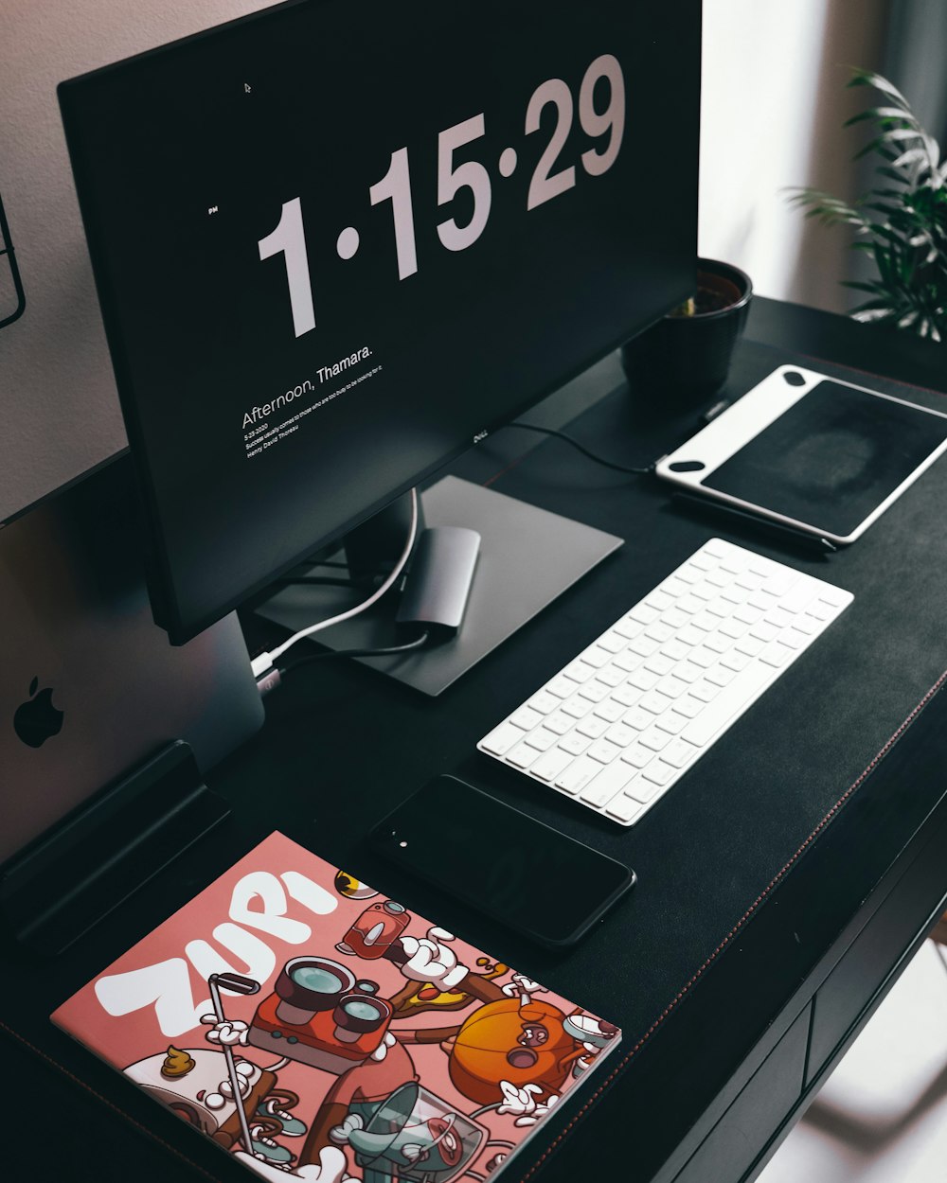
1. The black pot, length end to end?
approx. 0.4ft
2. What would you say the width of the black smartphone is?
approx. 0.2ft
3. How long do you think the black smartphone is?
approx. 0.5ft
